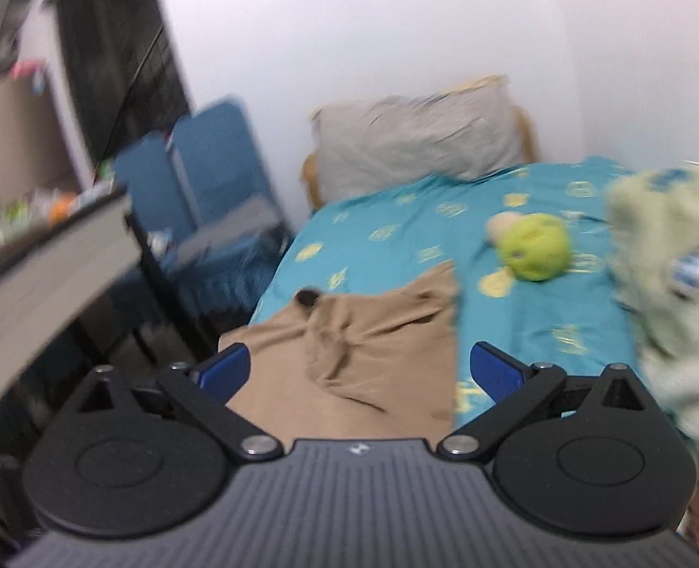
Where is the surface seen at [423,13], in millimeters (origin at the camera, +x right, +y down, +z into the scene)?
(258, -962, 932)

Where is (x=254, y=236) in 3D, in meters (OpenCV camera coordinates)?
(-0.309, -0.150, 1.086)

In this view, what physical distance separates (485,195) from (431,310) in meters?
0.55

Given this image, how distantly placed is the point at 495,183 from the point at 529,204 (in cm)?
19.8

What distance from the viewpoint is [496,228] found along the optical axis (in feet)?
2.00

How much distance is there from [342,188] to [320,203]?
5.32 inches

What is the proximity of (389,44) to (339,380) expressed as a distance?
3.765 ft

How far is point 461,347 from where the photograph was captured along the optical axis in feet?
1.46

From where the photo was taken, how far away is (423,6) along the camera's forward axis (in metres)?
0.92

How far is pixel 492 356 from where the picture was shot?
0.372ft

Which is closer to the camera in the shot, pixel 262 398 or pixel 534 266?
pixel 262 398

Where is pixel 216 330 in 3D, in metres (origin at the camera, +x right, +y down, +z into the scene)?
(-0.512, 0.183, 1.253)

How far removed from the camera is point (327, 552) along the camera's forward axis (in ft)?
0.12

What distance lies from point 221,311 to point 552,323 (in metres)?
1.09

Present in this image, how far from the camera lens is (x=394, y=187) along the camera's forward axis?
1.03 m

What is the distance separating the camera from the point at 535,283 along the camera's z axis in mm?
522

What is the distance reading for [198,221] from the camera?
146.6 centimetres

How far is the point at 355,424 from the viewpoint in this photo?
37.7 cm

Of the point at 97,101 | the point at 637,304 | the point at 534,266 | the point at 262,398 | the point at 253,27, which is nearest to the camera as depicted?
the point at 637,304

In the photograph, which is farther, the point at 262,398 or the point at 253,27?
the point at 253,27

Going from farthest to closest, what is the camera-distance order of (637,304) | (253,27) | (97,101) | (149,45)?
(97,101) → (149,45) → (253,27) → (637,304)

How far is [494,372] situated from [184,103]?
163.3 cm
